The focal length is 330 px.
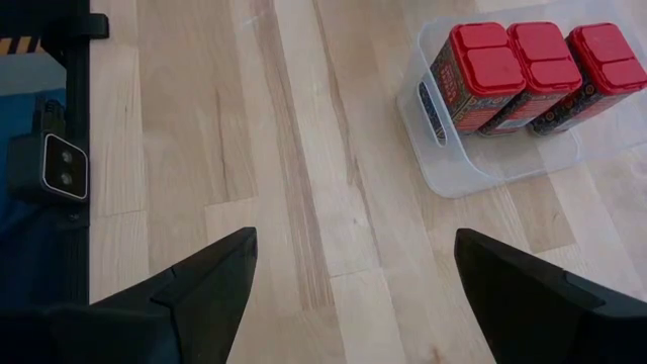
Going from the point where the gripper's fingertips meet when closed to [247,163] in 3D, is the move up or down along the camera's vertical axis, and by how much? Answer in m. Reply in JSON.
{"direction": "up", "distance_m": 0.036}

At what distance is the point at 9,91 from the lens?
304 mm

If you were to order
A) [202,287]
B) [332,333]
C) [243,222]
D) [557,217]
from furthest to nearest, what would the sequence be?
1. [557,217]
2. [243,222]
3. [332,333]
4. [202,287]

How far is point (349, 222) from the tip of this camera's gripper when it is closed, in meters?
0.180

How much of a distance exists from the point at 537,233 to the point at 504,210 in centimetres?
3.5

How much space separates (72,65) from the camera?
30.9cm

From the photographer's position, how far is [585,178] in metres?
0.324

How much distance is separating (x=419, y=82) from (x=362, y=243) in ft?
0.506

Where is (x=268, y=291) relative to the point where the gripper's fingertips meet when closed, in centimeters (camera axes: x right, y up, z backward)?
(-5.5, -7.0, -15.5)

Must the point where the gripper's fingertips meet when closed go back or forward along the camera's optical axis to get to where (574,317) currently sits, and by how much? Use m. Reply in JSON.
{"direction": "back", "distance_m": 0.047}

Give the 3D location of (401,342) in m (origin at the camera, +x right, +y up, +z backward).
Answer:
(0.063, -0.128, -0.262)

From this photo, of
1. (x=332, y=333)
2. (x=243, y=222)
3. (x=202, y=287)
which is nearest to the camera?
(x=202, y=287)

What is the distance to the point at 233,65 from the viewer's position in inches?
12.77

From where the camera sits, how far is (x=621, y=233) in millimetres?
309

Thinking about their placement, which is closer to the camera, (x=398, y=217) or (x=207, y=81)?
(x=398, y=217)

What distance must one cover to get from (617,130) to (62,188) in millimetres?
519

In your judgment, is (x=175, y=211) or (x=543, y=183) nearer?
(x=175, y=211)

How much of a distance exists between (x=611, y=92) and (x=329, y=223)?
247mm

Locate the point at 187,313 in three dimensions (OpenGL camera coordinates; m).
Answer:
(-0.026, -0.025, -0.062)

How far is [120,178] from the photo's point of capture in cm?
28.0

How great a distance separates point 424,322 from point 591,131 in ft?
0.889

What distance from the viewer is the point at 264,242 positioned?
0.276 metres

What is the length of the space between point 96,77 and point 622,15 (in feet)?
1.946

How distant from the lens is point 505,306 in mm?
81

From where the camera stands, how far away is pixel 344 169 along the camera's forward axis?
303 millimetres

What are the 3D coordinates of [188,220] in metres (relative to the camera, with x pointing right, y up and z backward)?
(-0.114, -0.032, -0.275)
